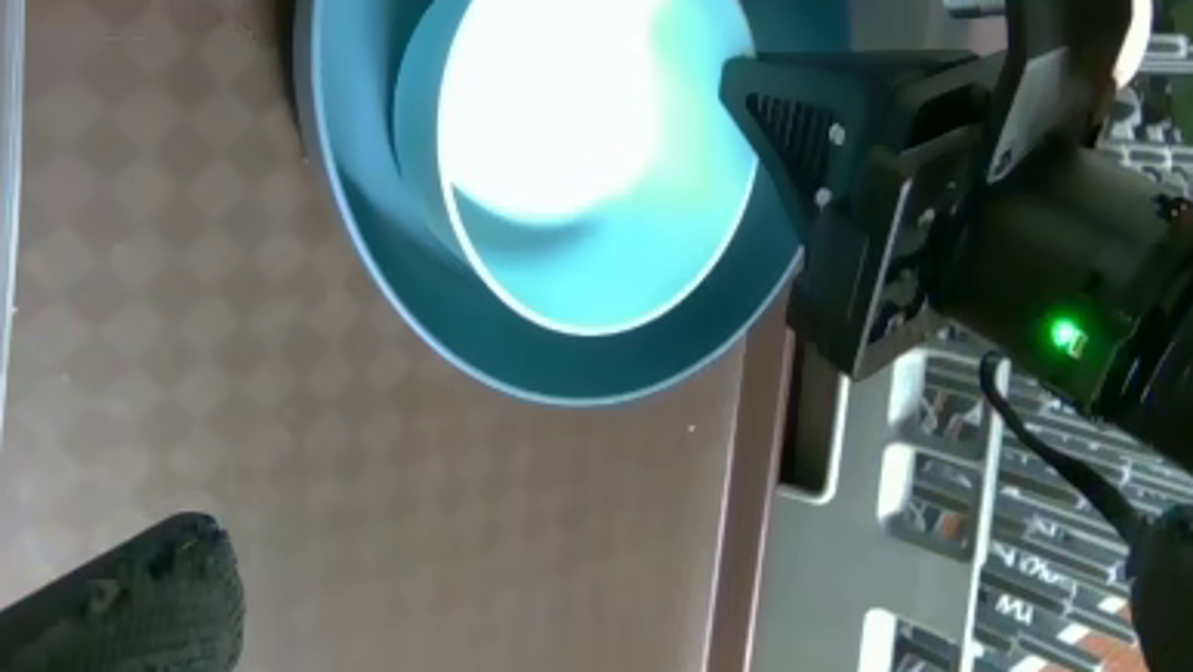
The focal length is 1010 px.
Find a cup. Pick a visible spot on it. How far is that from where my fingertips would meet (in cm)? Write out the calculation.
Where the fingertips would meet: pixel (667, 563), depth ≈ 9.5 cm
Cup: pixel (565, 140), depth ≈ 32.3 cm
Forward = object depth - fingertip depth = 32.3 - 9.5 = 22.8 cm
Right of the fingertips ≈ -3.5 cm
Down from the fingertips ≈ -5.6 cm
Straight-line distance = √(forward² + right² + down²) = √(22.8² + (-3.5)² + (-5.6)²) = 23.7 cm
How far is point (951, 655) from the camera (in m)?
0.388
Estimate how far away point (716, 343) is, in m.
0.330
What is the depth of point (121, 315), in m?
0.248
